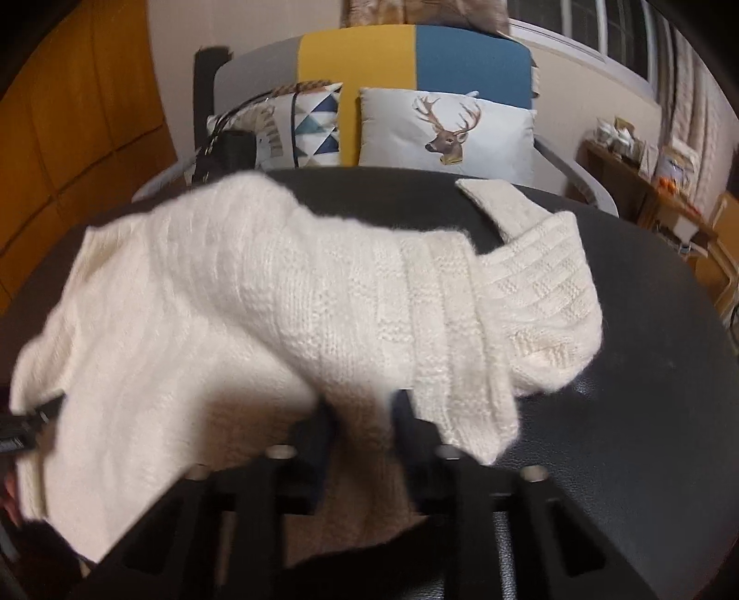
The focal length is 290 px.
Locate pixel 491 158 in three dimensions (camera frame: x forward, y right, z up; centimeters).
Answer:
(62.3, 34.4, 44.3)

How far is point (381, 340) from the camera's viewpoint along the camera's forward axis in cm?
13.4

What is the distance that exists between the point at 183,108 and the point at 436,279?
165.5 cm

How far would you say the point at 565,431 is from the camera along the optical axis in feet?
0.462

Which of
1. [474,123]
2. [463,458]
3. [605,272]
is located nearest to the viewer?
[463,458]

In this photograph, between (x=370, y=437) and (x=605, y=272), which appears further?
(x=605, y=272)

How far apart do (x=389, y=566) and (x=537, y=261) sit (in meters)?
0.227

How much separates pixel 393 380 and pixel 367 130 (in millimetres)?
797

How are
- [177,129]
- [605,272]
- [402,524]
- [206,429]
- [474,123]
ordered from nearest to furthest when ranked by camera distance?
[402,524] → [206,429] → [605,272] → [474,123] → [177,129]

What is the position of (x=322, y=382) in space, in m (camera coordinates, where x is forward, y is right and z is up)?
(0.126, -0.019, -0.027)

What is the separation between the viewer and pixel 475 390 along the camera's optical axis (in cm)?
13.0

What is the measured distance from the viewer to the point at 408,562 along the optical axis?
0.348 ft

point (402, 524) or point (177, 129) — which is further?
point (177, 129)

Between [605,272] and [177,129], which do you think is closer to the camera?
[605,272]

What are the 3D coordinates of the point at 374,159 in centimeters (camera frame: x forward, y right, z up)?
(71.0, 2.9, 45.5)

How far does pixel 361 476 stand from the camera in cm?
11.0

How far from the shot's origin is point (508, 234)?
255mm

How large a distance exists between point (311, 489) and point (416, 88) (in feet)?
3.148

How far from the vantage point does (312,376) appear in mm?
129

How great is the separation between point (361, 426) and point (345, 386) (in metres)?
0.019

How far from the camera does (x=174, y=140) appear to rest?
108.6cm

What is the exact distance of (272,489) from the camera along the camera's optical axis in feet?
0.206
